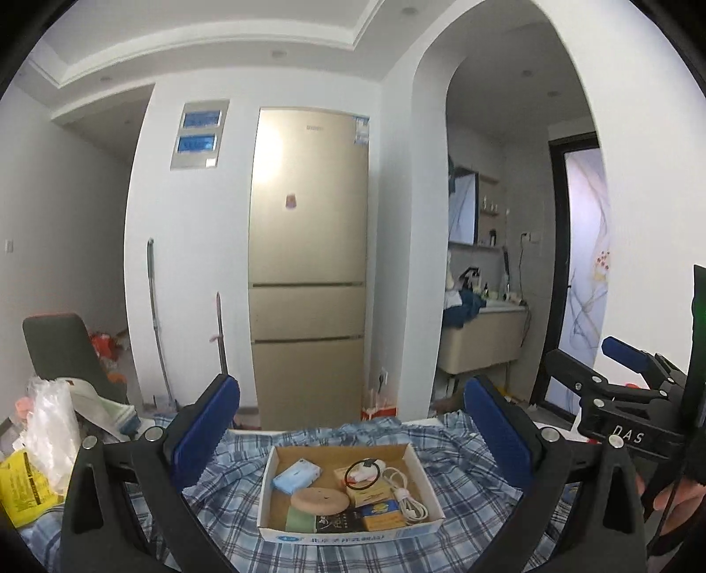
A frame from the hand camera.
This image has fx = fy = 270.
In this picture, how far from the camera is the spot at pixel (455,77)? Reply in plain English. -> The spot at pixel (455,77) is at a depth of 124.2 centimetres.
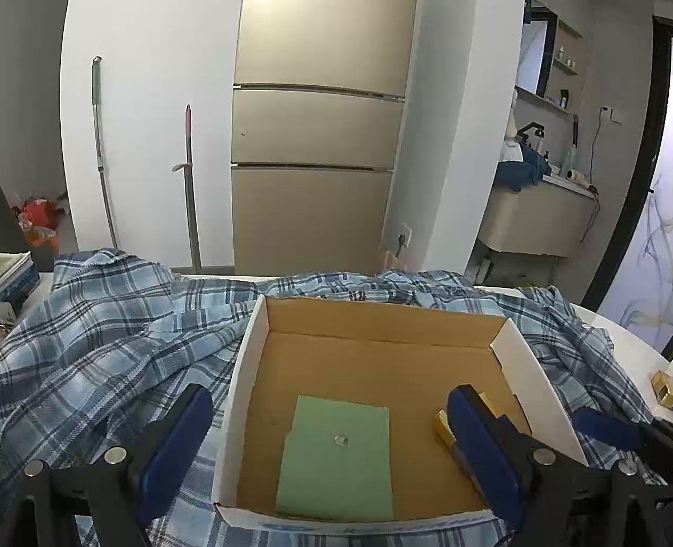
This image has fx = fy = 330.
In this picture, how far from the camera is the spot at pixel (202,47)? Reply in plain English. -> The spot at pixel (202,47) is at a depth of 107.1 centimetres.
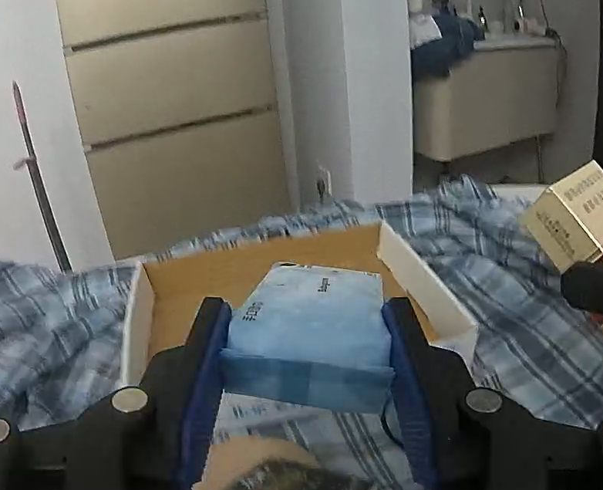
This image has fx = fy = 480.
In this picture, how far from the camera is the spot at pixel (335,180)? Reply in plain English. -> The spot at pixel (335,180) is at a depth of 163.1 centimetres.
